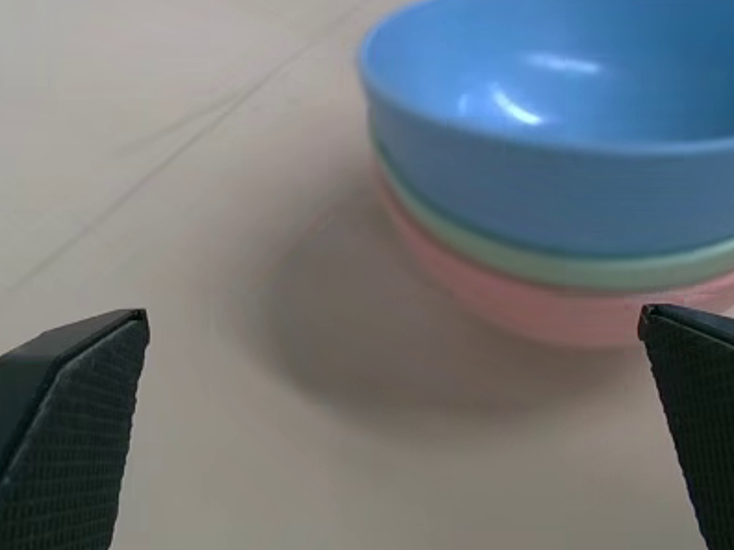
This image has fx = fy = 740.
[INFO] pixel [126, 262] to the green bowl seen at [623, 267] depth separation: 11 centimetres
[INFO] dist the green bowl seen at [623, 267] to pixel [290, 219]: 14 centimetres
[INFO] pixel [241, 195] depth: 30 centimetres
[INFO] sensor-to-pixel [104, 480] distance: 8 centimetres
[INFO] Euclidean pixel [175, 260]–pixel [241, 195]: 4 centimetres
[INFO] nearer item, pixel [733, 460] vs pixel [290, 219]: pixel [733, 460]
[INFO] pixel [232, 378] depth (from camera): 24 centimetres
